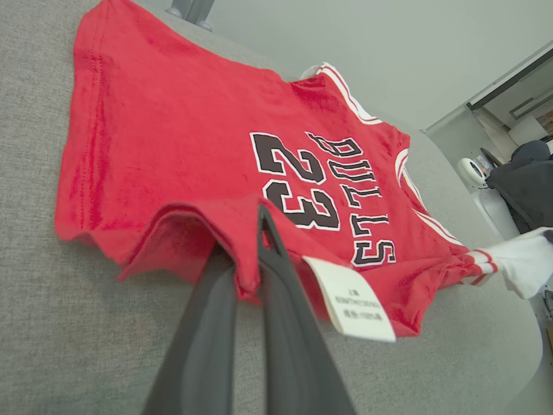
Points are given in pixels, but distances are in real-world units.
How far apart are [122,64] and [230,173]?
0.11 metres

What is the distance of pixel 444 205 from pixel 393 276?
11.14 inches

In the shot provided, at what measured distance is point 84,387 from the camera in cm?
11.2

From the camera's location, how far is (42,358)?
10.6 cm

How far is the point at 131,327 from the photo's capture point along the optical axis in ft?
0.43

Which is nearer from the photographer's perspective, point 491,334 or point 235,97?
point 235,97

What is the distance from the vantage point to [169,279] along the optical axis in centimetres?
15.2

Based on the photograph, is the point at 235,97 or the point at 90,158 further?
the point at 235,97

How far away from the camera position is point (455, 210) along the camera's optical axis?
1.630ft

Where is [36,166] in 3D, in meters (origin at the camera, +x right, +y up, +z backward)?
(-0.128, 0.022, -0.132)

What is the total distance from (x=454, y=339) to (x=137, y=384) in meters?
0.31

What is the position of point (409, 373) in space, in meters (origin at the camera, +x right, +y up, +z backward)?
(0.108, -0.137, -0.246)

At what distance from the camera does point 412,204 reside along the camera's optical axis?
14.43 inches

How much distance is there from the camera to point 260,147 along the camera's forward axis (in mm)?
247

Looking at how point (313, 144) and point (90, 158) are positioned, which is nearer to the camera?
point (90, 158)

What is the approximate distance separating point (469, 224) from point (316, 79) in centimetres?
36.8

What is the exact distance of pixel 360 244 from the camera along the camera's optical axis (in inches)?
10.35

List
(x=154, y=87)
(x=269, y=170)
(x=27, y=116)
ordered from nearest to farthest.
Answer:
(x=27, y=116) < (x=154, y=87) < (x=269, y=170)

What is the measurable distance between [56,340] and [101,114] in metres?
0.13

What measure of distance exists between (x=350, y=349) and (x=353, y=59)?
75.6 cm

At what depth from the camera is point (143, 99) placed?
7.44 inches

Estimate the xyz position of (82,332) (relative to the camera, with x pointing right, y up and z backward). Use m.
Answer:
(-0.089, -0.058, -0.118)

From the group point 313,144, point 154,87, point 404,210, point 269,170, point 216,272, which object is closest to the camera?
point 216,272
